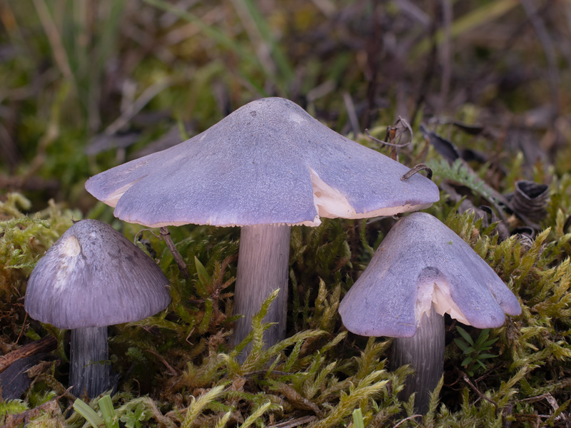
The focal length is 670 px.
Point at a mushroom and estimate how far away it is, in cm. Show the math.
Location: (263, 192)
Endpoints: (97, 197), (434, 186)
Size in the image = sqrt((434 - 97)^2 + (197 - 186)^2) = 337 px
Actual size ≈ 4.6 cm
Distance from the camera = focal length * actual size / size in the image = 670 * 4.6 / 337 = 9.1 cm
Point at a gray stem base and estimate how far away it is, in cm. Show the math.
Location: (262, 279)
Endpoints: (246, 354), (266, 225)
Size in the image = sqrt((266 - 246)^2 + (354 - 225)^2) = 131 px
Actual size ≈ 2.0 cm
Distance from the camera = focal length * actual size / size in the image = 670 * 2.0 / 131 = 10.2 cm
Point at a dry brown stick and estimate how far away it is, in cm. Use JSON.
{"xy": [174, 251], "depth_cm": 10.5}
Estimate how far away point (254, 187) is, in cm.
8.7
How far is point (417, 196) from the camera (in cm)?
9.3
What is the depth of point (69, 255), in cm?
9.2
